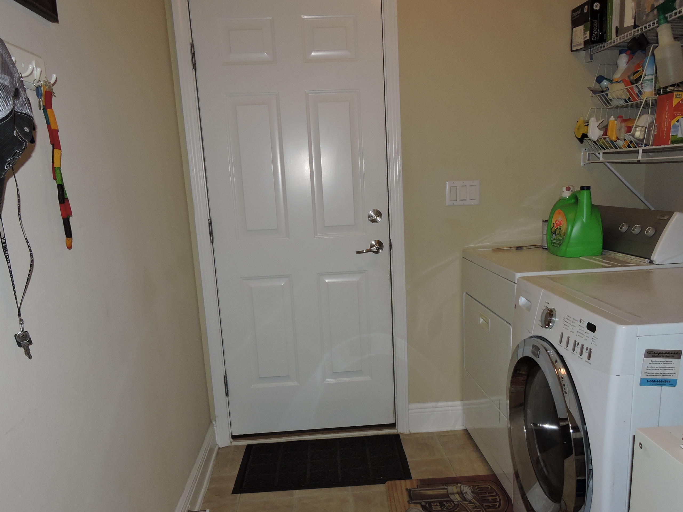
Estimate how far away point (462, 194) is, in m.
2.60
